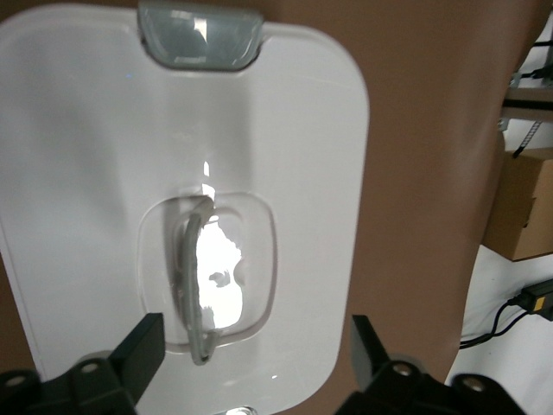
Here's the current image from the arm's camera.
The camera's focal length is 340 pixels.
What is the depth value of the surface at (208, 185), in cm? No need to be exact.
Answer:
23cm.
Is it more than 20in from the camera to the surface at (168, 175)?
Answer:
Nope.
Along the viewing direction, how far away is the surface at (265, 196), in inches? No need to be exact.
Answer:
10in.
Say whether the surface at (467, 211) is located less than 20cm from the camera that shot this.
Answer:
Nope.
